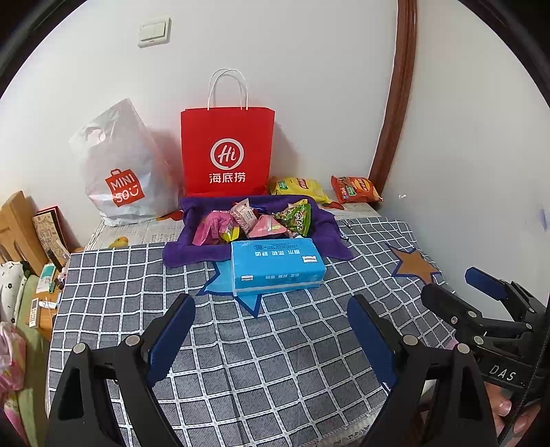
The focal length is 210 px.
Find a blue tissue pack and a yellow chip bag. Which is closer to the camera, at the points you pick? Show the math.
Blue tissue pack: at (266, 266), depth ≈ 34.1 cm
Yellow chip bag: at (287, 185), depth ≈ 63.3 cm
Depths: 34.1 < 63.3
Closer to the camera: blue tissue pack
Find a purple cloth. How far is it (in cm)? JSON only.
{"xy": [178, 253], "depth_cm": 38.0}
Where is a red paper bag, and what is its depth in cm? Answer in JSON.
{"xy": [226, 143], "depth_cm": 47.8}
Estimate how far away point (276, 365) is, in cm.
25.7
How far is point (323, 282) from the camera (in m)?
0.40
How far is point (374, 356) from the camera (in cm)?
7.3
